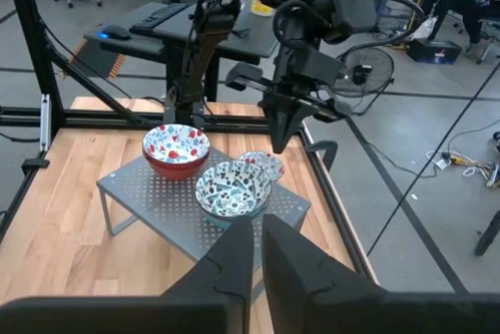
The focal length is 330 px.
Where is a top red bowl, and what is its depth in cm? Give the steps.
Pixel: (175, 144)
Endpoints: (142, 146), (209, 143)
Apparent size = sqrt((209 - 142)**2 + (146 - 143)**2) = 67 px
True size ~ 11.8 cm
Distance from the camera = focal length * true size / apparent size = 330 * 11.8 / 67 = 58.1 cm
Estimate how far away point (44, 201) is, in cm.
71.6
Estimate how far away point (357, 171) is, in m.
2.269
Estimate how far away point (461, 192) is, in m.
2.202
